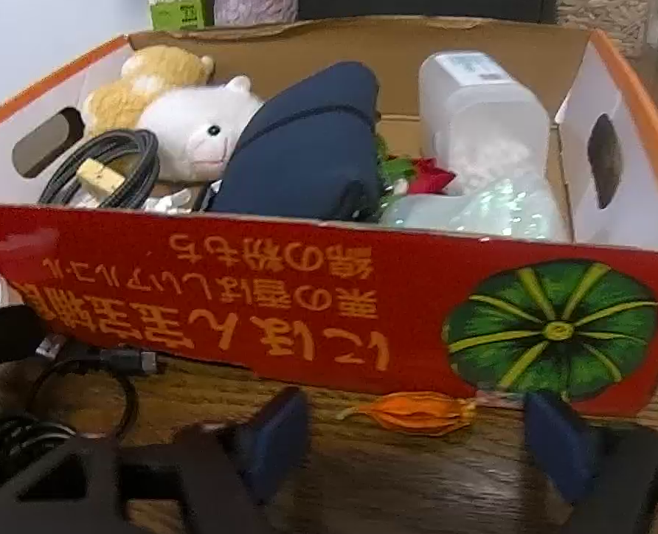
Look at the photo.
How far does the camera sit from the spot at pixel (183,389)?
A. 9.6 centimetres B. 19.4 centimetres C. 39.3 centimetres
B
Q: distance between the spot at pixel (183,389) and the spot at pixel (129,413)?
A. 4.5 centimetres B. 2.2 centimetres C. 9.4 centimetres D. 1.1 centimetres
B
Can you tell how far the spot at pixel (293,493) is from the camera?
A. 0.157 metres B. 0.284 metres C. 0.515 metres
A
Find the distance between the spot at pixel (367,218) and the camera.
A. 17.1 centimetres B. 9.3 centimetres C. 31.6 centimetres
A
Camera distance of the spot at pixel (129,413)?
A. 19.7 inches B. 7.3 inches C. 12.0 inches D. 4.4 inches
B
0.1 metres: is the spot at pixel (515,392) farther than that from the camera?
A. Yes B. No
A
